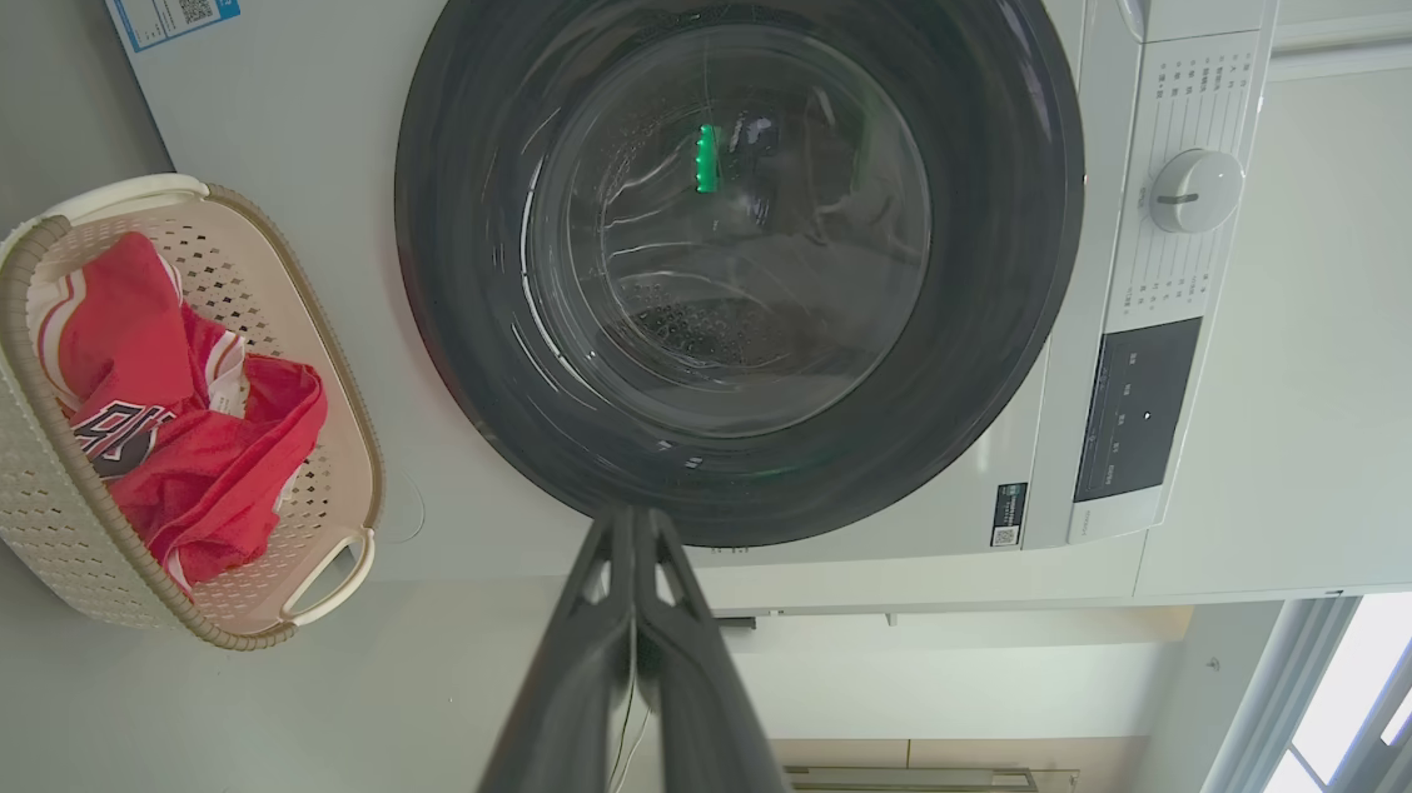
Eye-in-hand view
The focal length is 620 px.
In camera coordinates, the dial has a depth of 17 inches.
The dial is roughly 2 inches across.
